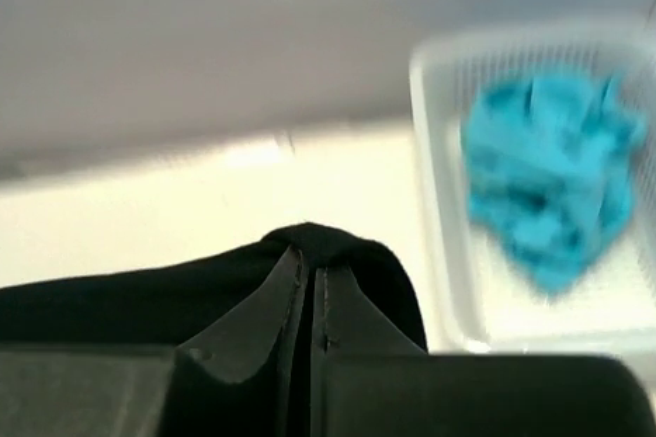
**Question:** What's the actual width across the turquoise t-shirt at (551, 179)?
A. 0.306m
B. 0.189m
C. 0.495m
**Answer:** B.

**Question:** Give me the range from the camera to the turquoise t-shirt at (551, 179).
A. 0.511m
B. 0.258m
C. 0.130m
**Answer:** A.

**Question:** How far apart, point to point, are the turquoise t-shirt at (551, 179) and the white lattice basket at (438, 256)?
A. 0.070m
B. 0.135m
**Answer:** B.

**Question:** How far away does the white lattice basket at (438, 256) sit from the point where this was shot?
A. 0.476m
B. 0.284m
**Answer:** A.

